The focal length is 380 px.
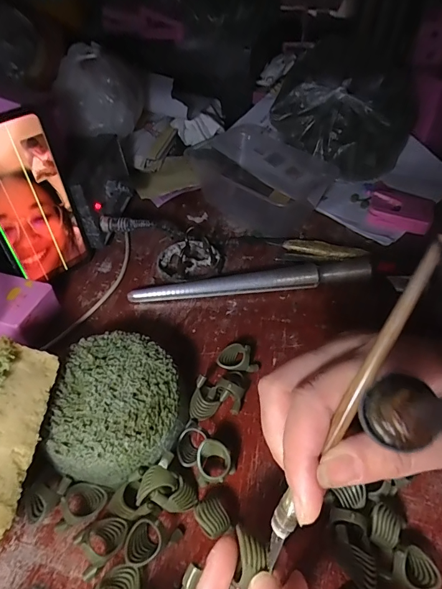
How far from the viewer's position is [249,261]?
0.43 meters

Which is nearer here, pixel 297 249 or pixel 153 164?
pixel 297 249

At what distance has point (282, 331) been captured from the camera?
1.178 feet

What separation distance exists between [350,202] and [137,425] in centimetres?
39.3

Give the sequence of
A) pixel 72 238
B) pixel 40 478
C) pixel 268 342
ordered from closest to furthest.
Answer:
pixel 40 478, pixel 268 342, pixel 72 238

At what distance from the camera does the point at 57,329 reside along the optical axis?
0.36 meters

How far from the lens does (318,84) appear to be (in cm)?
47.5

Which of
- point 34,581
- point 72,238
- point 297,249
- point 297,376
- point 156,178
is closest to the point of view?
point 297,376

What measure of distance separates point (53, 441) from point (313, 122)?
1.482 feet

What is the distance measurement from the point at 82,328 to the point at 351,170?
38.9 cm

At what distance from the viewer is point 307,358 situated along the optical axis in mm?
182

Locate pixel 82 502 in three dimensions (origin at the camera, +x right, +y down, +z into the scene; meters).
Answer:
(-0.093, 0.140, 0.260)

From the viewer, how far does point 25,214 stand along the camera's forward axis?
1.141 feet

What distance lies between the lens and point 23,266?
1.208 ft

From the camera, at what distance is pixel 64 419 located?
10.16 inches

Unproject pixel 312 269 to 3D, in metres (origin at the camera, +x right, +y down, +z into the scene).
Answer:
(0.092, -0.025, 0.388)

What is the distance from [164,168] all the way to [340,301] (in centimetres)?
31.6

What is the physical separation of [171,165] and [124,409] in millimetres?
393

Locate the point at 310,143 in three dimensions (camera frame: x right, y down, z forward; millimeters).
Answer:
(116, -194, 494)

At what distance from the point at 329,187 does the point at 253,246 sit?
15.9 cm

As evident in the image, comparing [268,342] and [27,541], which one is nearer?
[27,541]

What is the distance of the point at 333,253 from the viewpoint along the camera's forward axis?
42.8 cm

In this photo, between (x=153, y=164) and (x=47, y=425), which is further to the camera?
(x=153, y=164)
